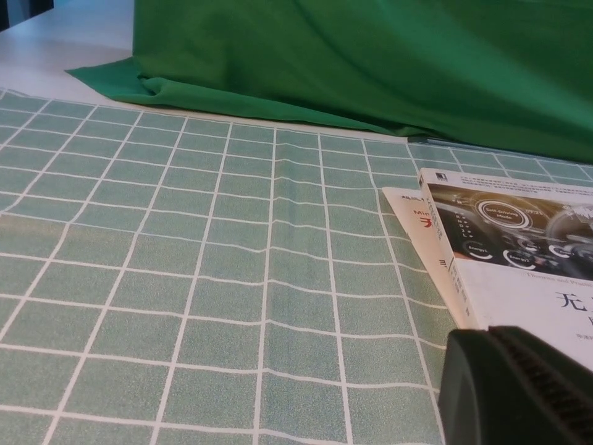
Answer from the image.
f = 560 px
For the log: distance between pixel [214, 150] and pixel [532, 283] in inches? Digits only.

11.3

What's the range from the camera to pixel [515, 96] in inches? Digits only.

23.2

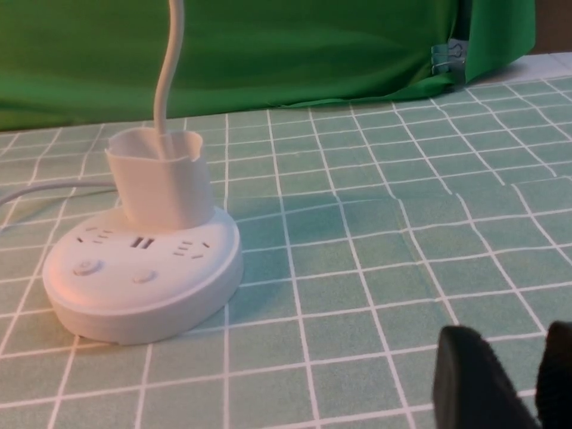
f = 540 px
For the log: distance between pixel [232, 31] and pixel [47, 342] in inches? Digits only.

15.2

What's the range from the camera to pixel [47, 342] in inches? Digits only.

13.7

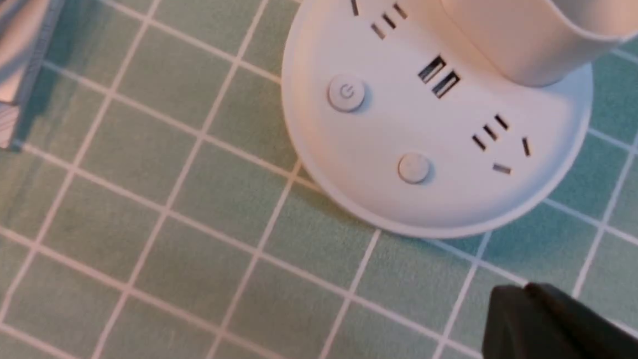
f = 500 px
For the log: distance between pixel [293, 196] and pixel [594, 164] in inches? Digits only.

5.6

What's the range from the camera to pixel [588, 134] in inches? Digits only.

9.2

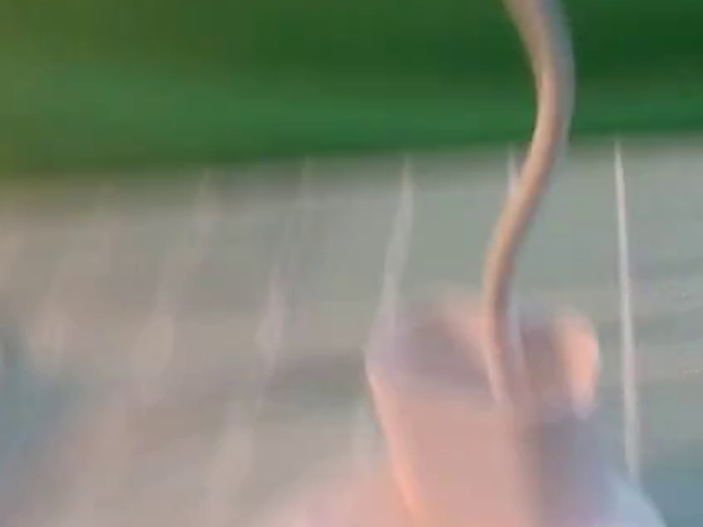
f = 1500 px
For the log: distance between pixel [65, 305] and pixel [369, 158] in inches? Digits only.

5.9

What's the range from the camera to pixel [383, 213] in inches? Digits only.

26.1

